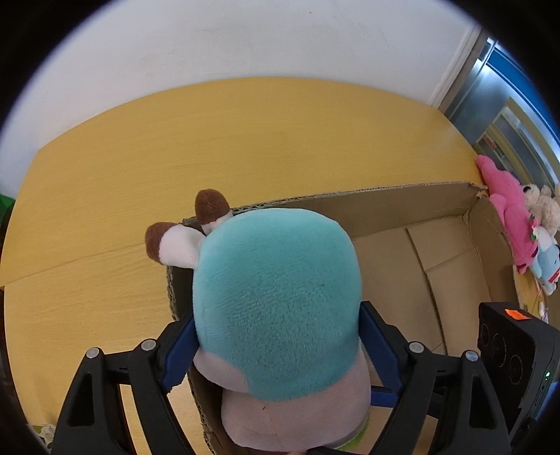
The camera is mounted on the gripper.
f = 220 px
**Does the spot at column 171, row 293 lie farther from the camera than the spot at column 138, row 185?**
no

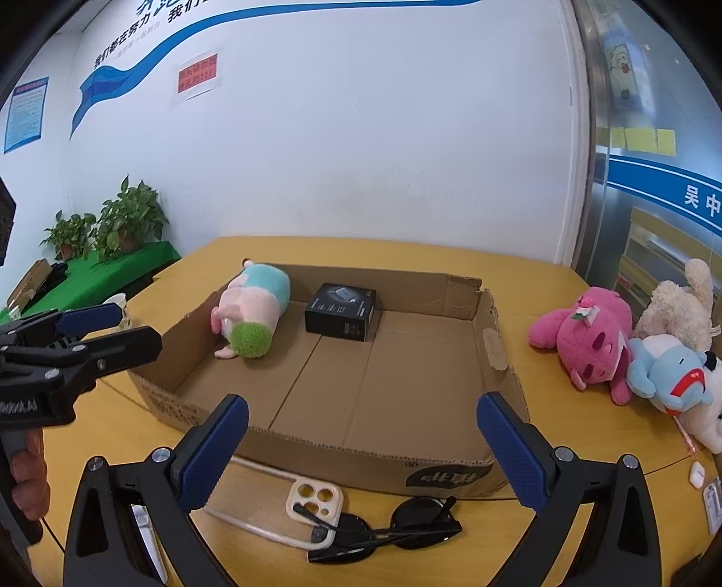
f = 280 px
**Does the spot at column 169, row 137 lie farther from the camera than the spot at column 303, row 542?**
yes

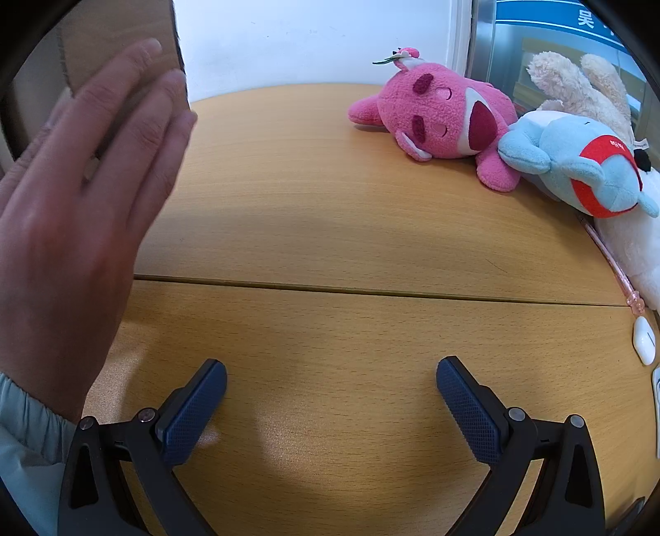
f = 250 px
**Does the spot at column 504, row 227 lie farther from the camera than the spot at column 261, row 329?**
yes

